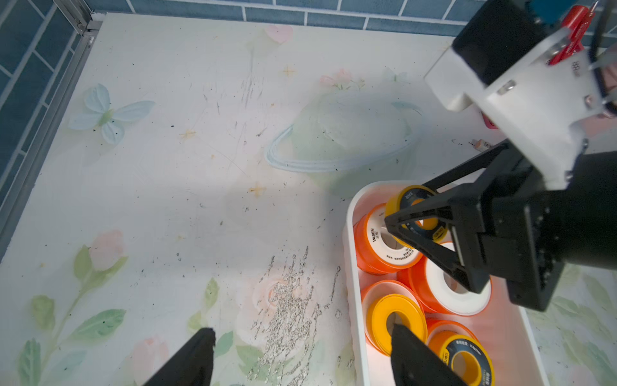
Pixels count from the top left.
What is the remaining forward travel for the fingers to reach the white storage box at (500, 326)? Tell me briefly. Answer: 83 mm.
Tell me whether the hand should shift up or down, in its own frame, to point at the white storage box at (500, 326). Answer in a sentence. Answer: Go down.
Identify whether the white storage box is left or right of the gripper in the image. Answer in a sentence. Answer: Pretty sure it's right.
